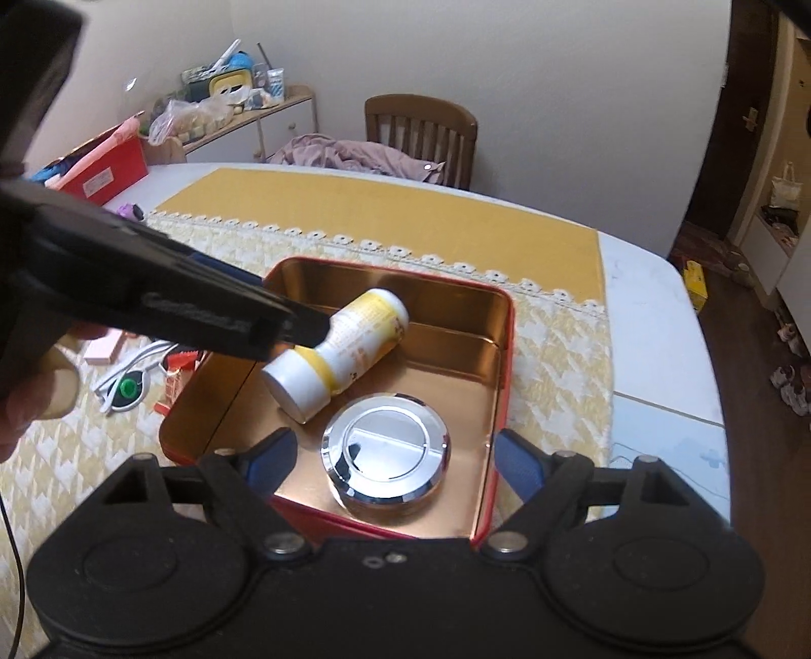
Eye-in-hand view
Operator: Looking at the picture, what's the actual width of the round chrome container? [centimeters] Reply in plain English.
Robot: The round chrome container is approximately 7.4 cm in width.
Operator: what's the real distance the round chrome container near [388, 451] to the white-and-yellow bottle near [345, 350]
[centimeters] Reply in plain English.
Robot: The actual distance between the round chrome container and the white-and-yellow bottle is close to 7.0 cm.
